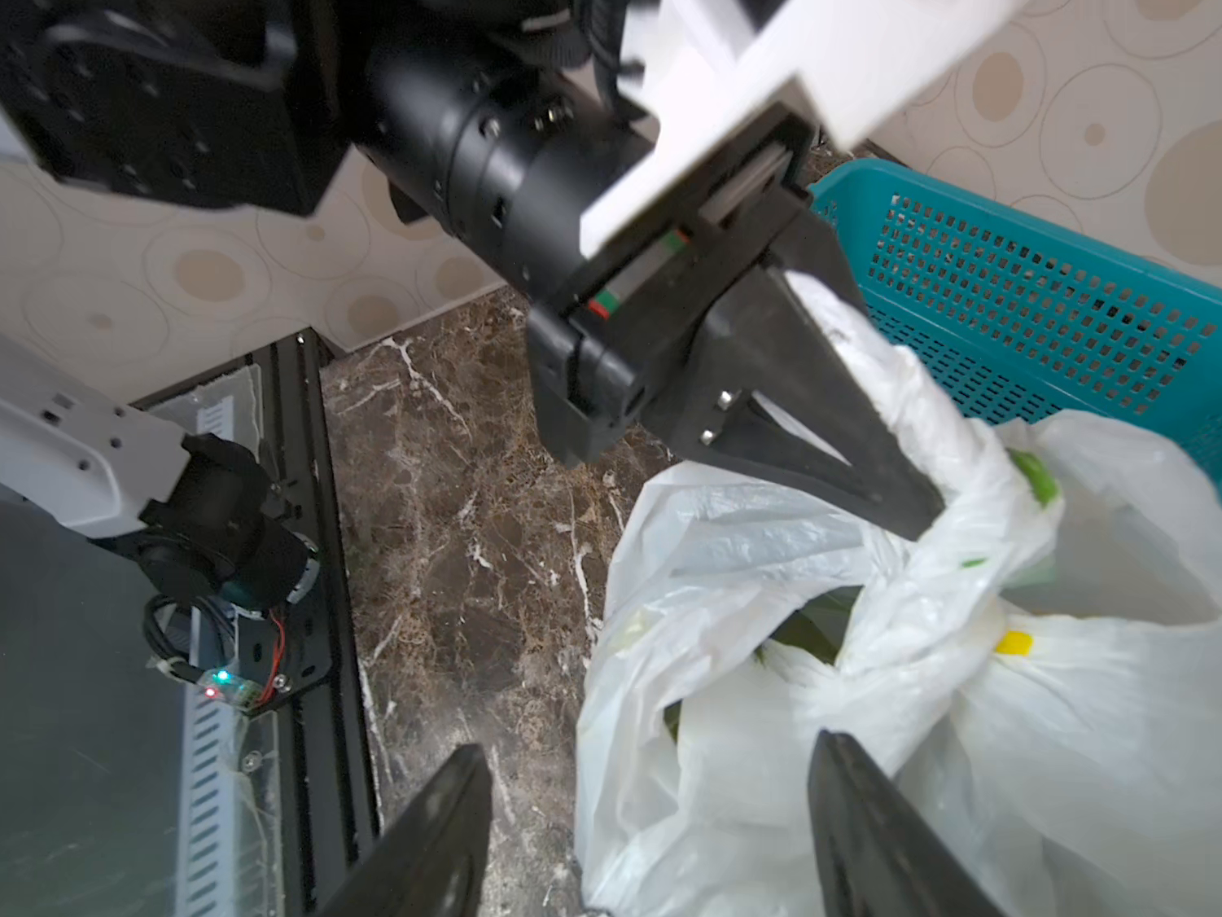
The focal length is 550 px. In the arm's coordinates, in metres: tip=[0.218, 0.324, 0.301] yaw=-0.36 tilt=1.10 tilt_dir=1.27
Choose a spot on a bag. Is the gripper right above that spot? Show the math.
Bag: pixel (693, 808)
Spot straight below the gripper: (682, 803)
Error right in the picture ≈ 0.003 m
Error up in the picture ≈ -0.001 m
Picture right, in the arm's axes = (cos(yaw), sin(yaw)) = (cos(-0.36), sin(-0.36)) = (0.936, -0.352)
Picture up, in the arm's axes = (-sin(yaw), cos(yaw)) = (0.352, 0.936)
Move = error right * picture right + error up * picture up = 0.003 * (0.936, -0.352) + (-0.001) * (0.352, 0.936) = (0.002, -0.002) m
Goal = tip + move = (0.218, 0.324) + (0.002, -0.002) = (0.220, 0.322) m
Distance to move = sqrt(0.002^2 + (-0.002)^2) = 0.003 m
Lined up (within 0.02 m)? 0.003 < 0.02, so yes
